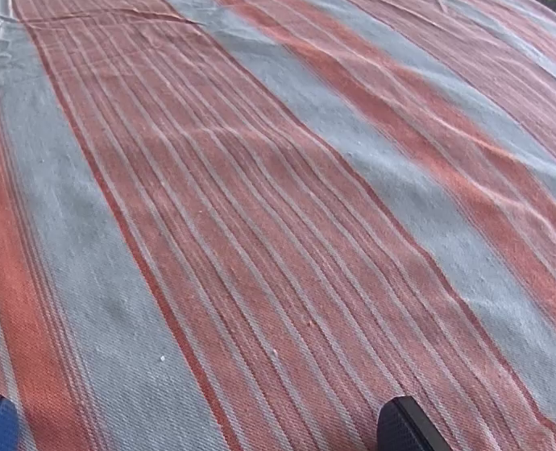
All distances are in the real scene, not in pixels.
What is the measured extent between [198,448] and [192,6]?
230mm

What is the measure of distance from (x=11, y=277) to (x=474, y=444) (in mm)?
134

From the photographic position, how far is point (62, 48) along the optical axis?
21.4cm

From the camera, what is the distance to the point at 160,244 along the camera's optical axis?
14.1cm

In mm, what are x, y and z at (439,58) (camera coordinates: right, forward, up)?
(87, 244, 88)

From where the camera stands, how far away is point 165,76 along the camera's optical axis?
20.1 centimetres

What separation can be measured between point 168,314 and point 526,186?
0.15 metres

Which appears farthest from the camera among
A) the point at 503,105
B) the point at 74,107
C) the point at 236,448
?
the point at 503,105

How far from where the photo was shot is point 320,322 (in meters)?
0.13

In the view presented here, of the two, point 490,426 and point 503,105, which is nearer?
point 490,426

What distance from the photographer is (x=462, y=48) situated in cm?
25.9

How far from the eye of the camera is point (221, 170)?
165 millimetres

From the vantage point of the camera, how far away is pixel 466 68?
0.794ft

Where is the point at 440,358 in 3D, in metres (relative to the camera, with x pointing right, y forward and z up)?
(0.045, 0.127, -0.035)

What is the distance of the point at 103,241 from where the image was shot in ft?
0.46

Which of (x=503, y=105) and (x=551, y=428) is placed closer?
(x=551, y=428)

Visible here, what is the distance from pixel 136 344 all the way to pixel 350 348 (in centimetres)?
5.5

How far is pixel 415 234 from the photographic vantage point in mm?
156

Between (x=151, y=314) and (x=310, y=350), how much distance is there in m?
0.04

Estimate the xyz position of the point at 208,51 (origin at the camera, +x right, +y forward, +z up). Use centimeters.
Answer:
(-3.0, 21.9, 8.1)

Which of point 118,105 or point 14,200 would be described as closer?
point 14,200

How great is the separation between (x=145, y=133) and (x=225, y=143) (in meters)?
0.03

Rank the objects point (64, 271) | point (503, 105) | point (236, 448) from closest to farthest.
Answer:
point (236, 448) < point (64, 271) < point (503, 105)
